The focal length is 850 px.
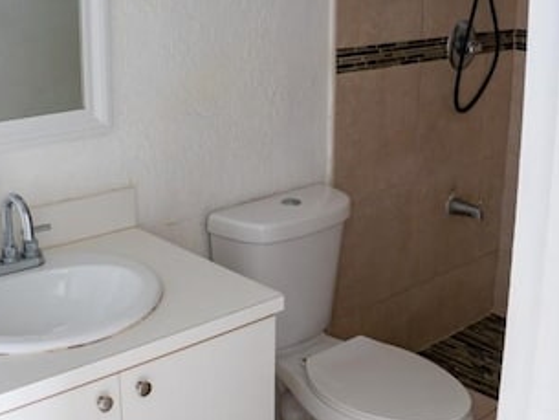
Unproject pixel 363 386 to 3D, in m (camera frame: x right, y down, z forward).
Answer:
(0.20, 0.42, 2.11)

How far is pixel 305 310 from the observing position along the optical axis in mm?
2254

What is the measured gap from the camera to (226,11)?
2062 millimetres

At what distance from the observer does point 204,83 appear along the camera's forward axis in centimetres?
206

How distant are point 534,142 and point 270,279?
160cm

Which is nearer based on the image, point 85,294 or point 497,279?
point 85,294

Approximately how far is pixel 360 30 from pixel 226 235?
741 mm

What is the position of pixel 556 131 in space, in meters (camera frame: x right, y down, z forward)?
(0.17, -0.05, 0.53)

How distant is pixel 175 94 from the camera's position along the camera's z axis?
2.01m

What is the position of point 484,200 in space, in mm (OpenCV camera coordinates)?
(743, -36, 3090)

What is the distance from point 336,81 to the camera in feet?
7.78

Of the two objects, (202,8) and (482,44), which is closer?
(202,8)

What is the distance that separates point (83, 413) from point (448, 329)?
189 cm

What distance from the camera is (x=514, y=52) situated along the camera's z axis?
9.96 ft

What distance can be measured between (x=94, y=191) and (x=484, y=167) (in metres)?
1.61

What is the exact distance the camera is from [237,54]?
2114 mm

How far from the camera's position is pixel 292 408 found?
91.8 inches

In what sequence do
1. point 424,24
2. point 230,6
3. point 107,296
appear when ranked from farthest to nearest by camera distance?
1. point 424,24
2. point 230,6
3. point 107,296

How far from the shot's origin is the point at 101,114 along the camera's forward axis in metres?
1.88

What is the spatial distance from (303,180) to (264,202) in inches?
8.1

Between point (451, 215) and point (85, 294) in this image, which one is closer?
point (85, 294)

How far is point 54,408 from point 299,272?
2.91 feet

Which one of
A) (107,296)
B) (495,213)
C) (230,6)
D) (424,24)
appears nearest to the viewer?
(107,296)
